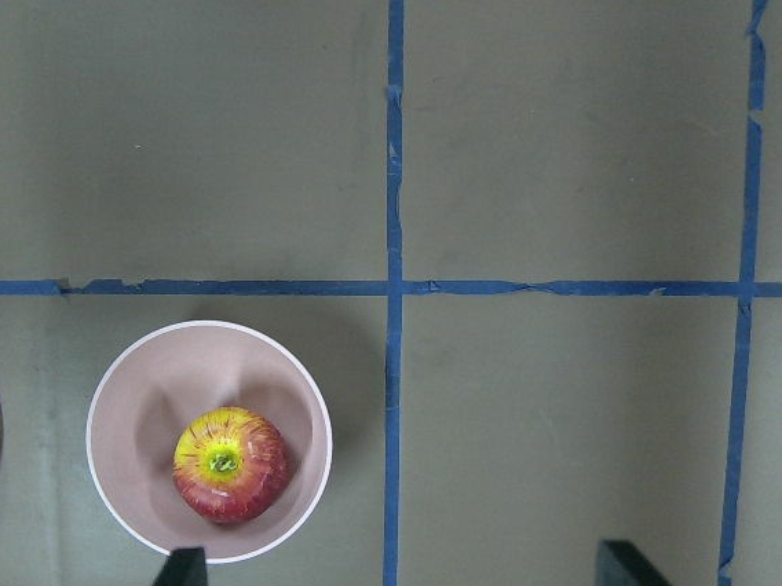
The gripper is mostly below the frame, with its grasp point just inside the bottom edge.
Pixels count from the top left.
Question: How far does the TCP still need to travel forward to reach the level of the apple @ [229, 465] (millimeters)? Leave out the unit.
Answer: 224

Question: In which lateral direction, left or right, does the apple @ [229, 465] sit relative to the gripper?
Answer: left

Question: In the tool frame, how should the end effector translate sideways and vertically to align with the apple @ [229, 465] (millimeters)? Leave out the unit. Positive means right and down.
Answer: (-86, 46)

